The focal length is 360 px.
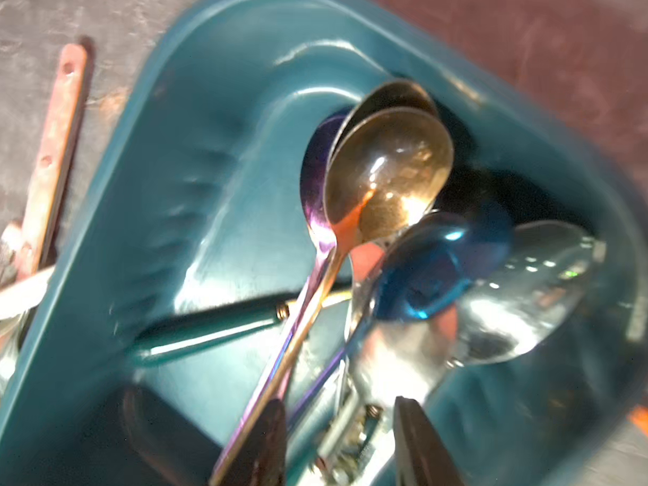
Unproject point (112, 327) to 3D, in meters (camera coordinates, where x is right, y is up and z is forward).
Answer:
(-0.095, -0.035, 0.169)

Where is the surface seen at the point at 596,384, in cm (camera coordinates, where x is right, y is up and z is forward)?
(7.8, -3.8, 10.2)

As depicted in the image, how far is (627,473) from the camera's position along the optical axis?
165 mm

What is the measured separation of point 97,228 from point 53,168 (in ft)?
0.313

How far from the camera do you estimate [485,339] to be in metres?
0.123

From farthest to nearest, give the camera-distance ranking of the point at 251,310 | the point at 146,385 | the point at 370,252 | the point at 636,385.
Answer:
the point at 146,385, the point at 251,310, the point at 370,252, the point at 636,385

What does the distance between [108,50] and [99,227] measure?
10.8 cm

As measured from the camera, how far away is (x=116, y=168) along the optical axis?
0.380 ft

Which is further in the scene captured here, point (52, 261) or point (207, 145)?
point (52, 261)

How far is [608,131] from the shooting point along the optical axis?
0.139 m

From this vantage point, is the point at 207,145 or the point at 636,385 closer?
the point at 636,385

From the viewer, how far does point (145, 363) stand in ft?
0.634

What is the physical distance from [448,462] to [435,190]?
77 millimetres

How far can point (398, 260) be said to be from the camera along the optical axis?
0.130 meters

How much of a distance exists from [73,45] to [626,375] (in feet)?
0.835

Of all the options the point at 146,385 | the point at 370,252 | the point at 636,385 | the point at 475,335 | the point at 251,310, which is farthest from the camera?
the point at 146,385

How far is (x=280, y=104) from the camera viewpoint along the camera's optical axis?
0.161 meters

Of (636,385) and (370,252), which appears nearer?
(636,385)

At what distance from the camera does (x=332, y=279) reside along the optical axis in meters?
0.150

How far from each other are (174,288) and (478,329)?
14.6 centimetres

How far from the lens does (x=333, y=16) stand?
96mm

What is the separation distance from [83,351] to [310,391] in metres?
0.100

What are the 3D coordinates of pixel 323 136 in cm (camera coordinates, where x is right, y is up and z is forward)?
(0.0, 3.9, 13.8)
